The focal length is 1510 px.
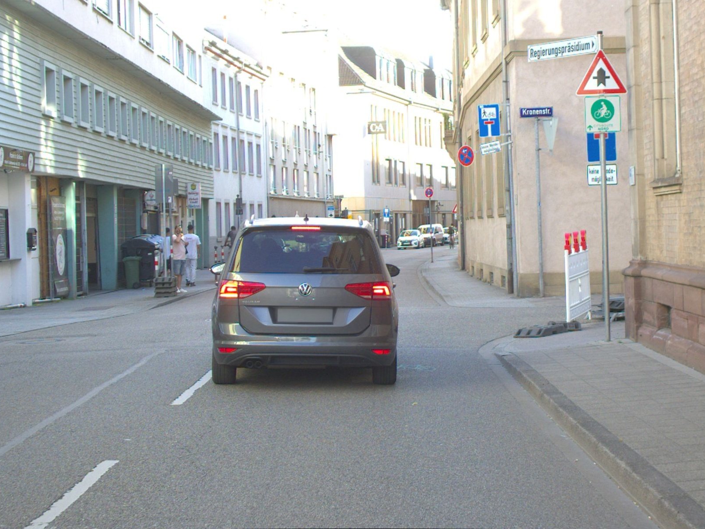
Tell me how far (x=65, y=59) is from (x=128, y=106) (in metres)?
7.51

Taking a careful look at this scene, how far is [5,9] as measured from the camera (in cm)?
2974

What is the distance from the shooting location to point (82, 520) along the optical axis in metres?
8.19

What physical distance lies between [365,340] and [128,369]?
11.9 feet

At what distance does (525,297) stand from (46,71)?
38.1ft

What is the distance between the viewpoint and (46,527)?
7964 mm

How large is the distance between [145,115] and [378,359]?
3274 centimetres

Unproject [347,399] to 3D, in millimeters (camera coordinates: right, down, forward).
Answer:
(-46, 1208, 13602)

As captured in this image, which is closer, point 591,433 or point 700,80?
point 591,433

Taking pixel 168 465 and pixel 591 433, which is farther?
pixel 591 433

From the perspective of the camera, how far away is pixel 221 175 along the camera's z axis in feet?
210

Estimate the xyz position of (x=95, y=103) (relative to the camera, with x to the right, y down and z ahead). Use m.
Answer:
(-6.50, -4.05, 38.21)

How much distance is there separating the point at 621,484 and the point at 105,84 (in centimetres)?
3171

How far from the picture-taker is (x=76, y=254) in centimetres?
3721

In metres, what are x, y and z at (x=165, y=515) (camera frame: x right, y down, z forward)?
(-1.02, 1.37, 8.28)

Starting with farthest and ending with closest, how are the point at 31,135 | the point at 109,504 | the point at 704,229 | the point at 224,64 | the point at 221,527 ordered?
1. the point at 224,64
2. the point at 31,135
3. the point at 704,229
4. the point at 109,504
5. the point at 221,527

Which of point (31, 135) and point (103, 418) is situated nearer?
point (103, 418)

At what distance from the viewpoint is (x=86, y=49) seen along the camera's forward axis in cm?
3723

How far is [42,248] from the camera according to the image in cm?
3322

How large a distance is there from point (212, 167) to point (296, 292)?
1901 inches

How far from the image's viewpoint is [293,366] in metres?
13.7

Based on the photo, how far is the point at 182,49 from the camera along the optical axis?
55529 millimetres

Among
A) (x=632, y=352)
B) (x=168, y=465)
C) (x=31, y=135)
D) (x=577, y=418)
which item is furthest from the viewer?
(x=31, y=135)
